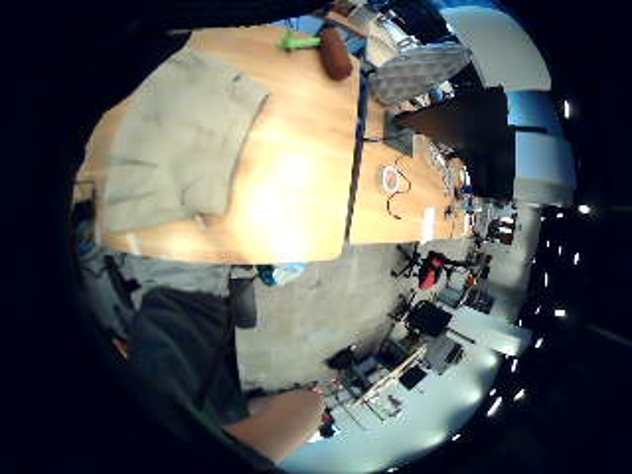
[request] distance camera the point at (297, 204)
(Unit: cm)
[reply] ~41.8 centimetres
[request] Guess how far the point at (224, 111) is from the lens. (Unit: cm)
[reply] ~29.7 centimetres
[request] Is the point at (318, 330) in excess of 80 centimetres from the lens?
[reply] yes
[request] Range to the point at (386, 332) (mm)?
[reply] ~2238 millimetres
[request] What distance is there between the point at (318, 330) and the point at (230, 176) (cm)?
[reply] ~197.4 centimetres
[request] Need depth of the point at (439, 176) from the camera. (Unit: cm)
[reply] ~87.6 centimetres
